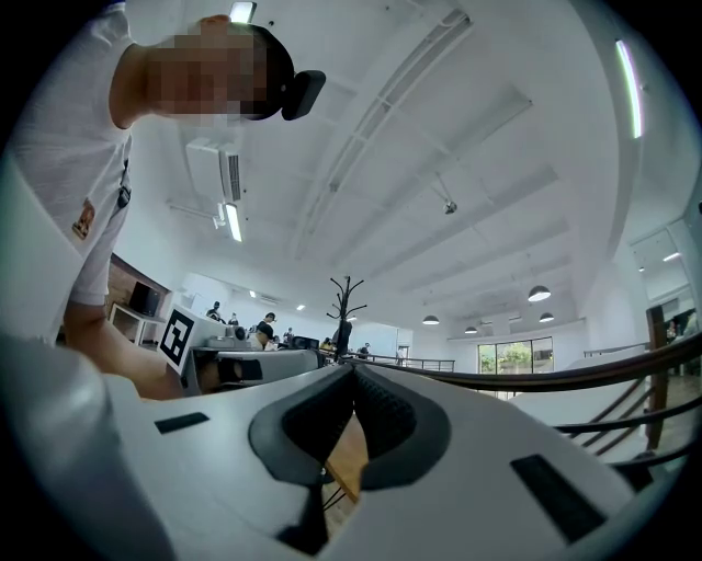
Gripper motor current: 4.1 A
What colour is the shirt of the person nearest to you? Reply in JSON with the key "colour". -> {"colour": "white"}
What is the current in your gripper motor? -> 4.1 A
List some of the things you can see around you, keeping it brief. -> People, railing, ceiling lights, window, square black-and-white marker
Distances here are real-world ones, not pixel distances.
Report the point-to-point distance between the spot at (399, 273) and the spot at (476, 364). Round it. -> 21 feet
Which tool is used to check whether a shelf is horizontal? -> A spirit level
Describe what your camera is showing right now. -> A fisheye view over a gripper shows a bright white room with a person in a white shirt close by on the left, a railing on the right and other people in the background.
